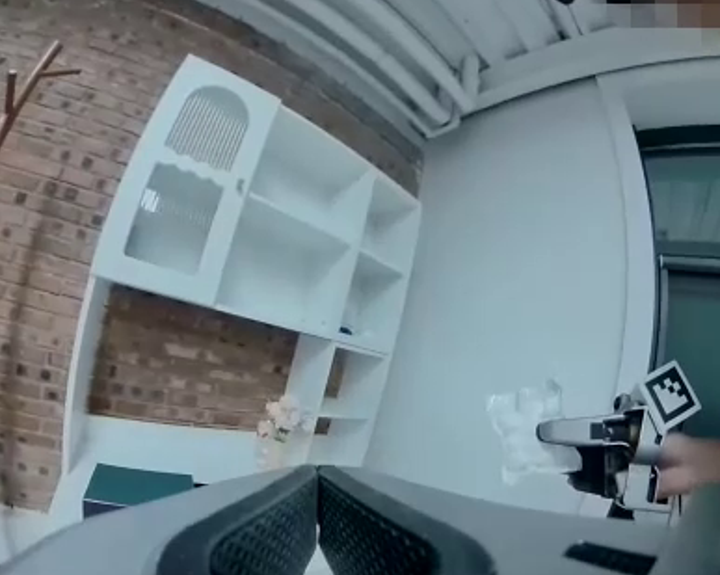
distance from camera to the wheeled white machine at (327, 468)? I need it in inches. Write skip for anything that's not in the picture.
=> skip
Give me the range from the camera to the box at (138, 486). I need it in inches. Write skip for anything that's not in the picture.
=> 15.5
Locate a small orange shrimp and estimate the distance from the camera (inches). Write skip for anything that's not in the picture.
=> skip
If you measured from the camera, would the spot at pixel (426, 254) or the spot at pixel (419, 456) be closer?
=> spot at pixel (419, 456)
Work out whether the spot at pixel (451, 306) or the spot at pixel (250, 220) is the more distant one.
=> spot at pixel (451, 306)
